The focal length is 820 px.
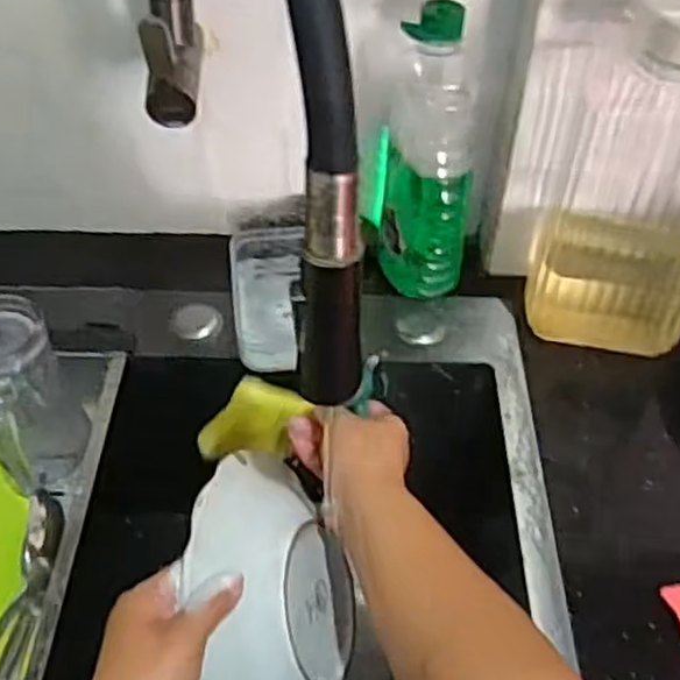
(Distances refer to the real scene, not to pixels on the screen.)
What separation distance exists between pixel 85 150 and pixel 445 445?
1.247 ft

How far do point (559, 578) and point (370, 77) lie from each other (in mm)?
386

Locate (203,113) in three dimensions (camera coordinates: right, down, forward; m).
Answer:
(-0.109, -0.178, 0.662)

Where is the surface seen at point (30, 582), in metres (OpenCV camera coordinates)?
(-0.196, 0.155, 0.509)

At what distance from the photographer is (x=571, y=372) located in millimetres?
626

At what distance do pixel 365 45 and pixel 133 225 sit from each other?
0.848 feet

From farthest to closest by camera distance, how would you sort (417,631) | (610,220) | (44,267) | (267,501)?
(44,267), (610,220), (267,501), (417,631)

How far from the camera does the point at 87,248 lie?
31.06 inches

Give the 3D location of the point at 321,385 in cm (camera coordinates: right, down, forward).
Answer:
(-0.9, 2.4, 41.4)

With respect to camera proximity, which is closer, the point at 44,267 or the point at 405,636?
the point at 405,636

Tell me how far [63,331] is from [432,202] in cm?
30.7

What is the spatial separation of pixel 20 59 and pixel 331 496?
413 millimetres

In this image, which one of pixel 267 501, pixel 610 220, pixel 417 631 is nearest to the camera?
pixel 417 631

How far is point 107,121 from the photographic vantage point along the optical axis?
662 mm

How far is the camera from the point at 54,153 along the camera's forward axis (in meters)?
0.684

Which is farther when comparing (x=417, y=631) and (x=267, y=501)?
(x=267, y=501)

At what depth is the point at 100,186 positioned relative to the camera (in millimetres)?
704

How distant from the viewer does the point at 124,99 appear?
0.649m

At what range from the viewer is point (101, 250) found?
2.604 feet

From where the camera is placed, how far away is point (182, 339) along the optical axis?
25.90 inches

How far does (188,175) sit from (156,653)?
41.4cm

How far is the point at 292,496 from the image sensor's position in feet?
1.763

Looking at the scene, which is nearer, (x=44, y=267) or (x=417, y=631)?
(x=417, y=631)
